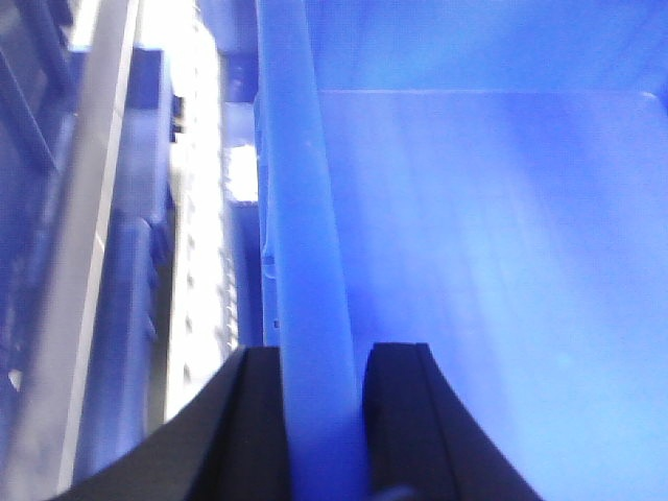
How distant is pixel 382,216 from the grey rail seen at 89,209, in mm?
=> 211 mm
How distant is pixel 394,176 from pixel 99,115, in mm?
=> 254 mm
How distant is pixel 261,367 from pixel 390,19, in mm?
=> 281 mm
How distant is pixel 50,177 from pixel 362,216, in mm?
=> 236 mm
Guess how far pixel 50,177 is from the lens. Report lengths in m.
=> 0.386 m
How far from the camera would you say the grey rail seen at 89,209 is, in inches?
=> 14.7 in
